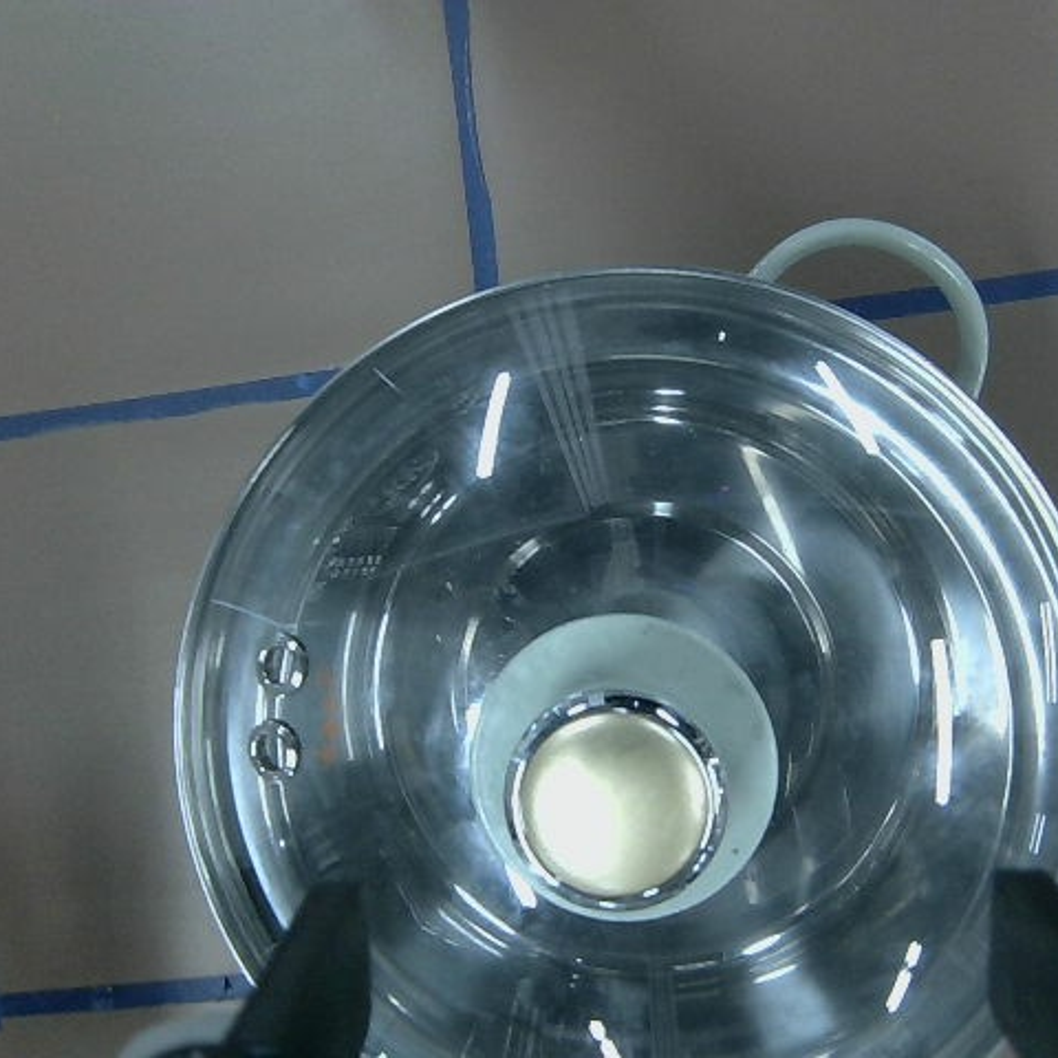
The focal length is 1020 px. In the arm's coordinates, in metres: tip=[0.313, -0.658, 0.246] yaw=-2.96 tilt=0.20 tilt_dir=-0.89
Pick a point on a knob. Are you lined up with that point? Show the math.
Knob: at (618, 807)
Spot straight below the gripper: (678, 845)
Gap right in the picture ~ -0.011 m
Gap up in the picture ~ 0.007 m
Picture right, in the arm's axes = (cos(yaw), sin(yaw)) = (cos(-2.96), sin(-2.96)) = (-0.984, -0.181)
Picture up, in the arm's axes = (-sin(yaw), cos(yaw)) = (0.181, -0.984)
Move = gap right * picture right + gap up * picture up = -0.011 * (-0.984, -0.181) + 0.007 * (0.181, -0.984) = (0.012, -0.005) m
Target = tip + move = (0.313, -0.658) + (0.012, -0.005) = (0.325, -0.663) m
Length of the move = sqrt(0.012**2 + (-0.005)**2) = 0.013 m
Lined up (within 0.02 m)? 0.013 < 0.02, so yes
